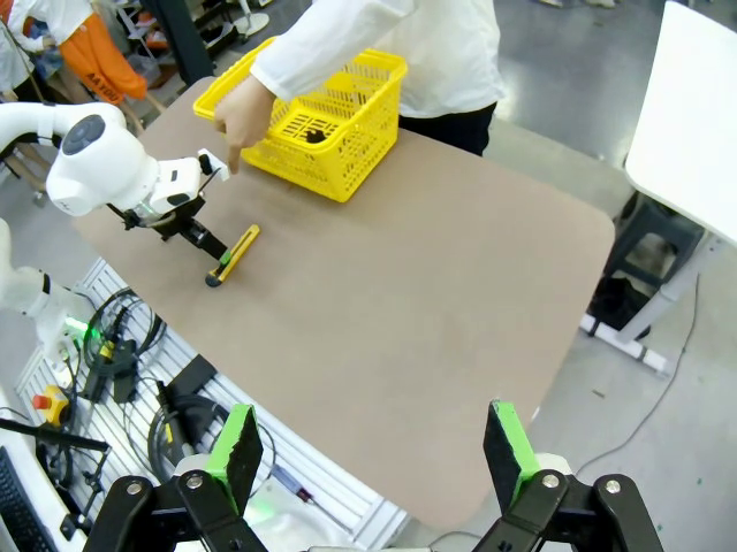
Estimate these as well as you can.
Q: depth of the spot at (420, 344)
Tell me briefly.
A: The spot at (420, 344) sits about 24.6 inches away.
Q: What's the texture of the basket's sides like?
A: Perforated, with lots of small holes
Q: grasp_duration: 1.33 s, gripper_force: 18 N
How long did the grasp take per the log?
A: 1.33 s
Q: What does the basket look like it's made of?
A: Yellow plastic
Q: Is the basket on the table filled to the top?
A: No, it's mostly empty.
Q: Depth to the yellow basket at (346, 156), please. Tell me briefly.
A: Its depth is about 25.9 inches.
Q: Depth to the spot at (544, 67), please. Tell me briefly.
A: Looks like 85.6 inches.
